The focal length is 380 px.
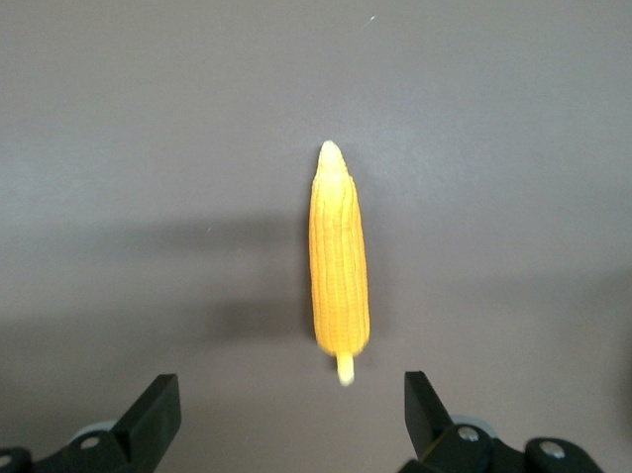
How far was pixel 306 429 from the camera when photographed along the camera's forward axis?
1.208ft

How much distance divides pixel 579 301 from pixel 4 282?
534 mm

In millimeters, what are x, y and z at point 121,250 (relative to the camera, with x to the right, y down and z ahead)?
(-178, 13, 350)

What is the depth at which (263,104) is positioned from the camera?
33.3 cm

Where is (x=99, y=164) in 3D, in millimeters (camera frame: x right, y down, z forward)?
(-193, -64, 341)

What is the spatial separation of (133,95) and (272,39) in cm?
13.1

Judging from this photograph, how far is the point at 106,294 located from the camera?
0.355 meters

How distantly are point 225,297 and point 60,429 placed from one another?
0.698ft

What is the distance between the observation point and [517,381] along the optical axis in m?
0.359

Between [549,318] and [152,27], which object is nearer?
[152,27]

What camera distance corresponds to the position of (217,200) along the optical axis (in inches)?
13.52

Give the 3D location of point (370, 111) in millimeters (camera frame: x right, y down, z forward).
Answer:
(48, -109, 332)

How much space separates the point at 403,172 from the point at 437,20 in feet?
0.428

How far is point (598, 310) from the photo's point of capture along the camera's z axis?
35.0 centimetres

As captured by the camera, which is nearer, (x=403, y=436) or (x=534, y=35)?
(x=534, y=35)

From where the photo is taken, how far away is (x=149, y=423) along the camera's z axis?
123 millimetres

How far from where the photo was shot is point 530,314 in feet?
1.152

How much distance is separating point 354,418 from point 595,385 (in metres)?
0.232

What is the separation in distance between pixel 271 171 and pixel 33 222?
224 mm

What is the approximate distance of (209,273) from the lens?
351 mm
